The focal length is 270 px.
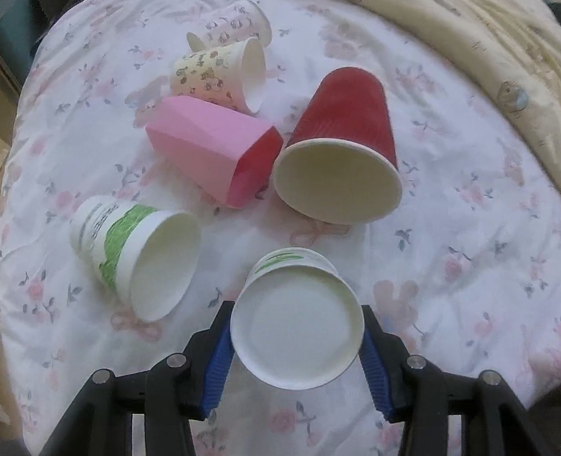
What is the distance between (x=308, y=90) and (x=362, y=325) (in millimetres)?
239

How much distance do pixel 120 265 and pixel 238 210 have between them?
10.6 centimetres

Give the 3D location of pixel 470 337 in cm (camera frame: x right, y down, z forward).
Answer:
(16.9, 9.6, 18.0)

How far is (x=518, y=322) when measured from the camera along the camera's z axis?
0.591ft

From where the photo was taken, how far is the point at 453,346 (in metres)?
0.178

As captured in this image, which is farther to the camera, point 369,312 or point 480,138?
point 480,138

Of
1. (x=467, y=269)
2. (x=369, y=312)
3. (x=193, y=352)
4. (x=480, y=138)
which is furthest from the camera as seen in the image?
(x=480, y=138)

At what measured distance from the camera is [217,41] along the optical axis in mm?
211

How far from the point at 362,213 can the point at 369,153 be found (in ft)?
0.204

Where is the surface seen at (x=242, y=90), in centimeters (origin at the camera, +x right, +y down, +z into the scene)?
(-3.1, -10.7, 18.6)

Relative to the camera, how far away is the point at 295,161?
157mm

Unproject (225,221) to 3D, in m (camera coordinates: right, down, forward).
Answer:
(-0.043, -0.005, 0.207)

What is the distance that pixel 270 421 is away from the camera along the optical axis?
160 mm

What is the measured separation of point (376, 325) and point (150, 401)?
0.085 metres

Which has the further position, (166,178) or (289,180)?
(166,178)

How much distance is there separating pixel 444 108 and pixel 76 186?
40.3 centimetres

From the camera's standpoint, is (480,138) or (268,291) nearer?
(268,291)

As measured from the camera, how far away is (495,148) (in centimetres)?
23.9

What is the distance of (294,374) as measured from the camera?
0.092 metres

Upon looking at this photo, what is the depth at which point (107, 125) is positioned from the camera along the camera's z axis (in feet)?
0.717

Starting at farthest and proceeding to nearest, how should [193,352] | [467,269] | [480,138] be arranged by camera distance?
1. [480,138]
2. [467,269]
3. [193,352]

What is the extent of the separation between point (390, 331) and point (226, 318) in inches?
5.56

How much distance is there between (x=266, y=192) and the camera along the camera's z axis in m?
0.216
